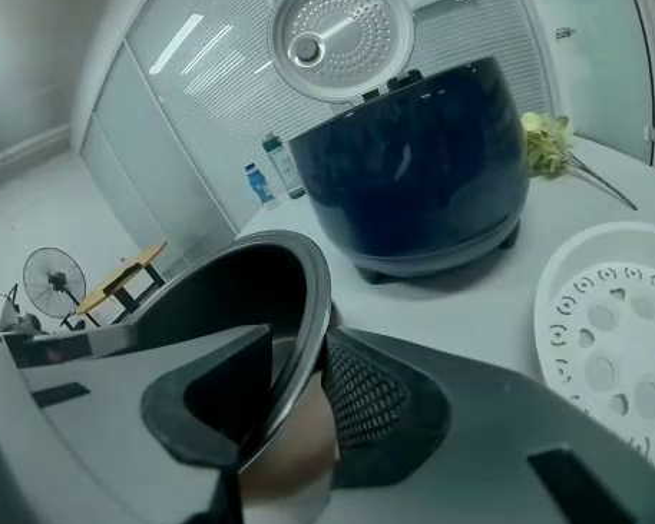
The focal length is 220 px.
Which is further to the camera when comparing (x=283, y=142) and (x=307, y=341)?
(x=283, y=142)

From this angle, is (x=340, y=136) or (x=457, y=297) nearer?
(x=340, y=136)

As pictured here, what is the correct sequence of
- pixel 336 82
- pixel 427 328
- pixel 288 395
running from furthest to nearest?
pixel 336 82 > pixel 427 328 > pixel 288 395

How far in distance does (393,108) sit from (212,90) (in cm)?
140.6

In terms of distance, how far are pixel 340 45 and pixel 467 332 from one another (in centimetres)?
47.2

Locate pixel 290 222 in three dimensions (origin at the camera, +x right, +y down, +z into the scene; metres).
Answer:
(-0.107, -0.113, 0.614)

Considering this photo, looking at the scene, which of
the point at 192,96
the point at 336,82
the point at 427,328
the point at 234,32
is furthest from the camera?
the point at 192,96

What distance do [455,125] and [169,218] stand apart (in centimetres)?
243.7

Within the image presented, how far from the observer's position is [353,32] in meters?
0.257

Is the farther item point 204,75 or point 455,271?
point 204,75

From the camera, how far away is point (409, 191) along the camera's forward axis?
6.68 inches

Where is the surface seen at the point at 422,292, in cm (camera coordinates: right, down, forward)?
(11.4, 3.9, 25.9)

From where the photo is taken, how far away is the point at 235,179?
1.340m

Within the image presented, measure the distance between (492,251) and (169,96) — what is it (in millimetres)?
1850

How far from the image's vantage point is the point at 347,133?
6.07 inches

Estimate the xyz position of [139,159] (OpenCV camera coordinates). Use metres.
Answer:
(-1.748, -0.901, 1.418)

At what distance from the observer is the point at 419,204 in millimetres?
175

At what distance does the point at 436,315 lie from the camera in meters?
0.229

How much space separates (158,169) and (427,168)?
7.045 ft

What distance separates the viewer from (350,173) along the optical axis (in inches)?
7.04

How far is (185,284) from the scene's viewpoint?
0.199 metres

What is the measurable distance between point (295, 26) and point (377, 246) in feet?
1.393

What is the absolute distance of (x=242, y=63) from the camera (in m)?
0.801
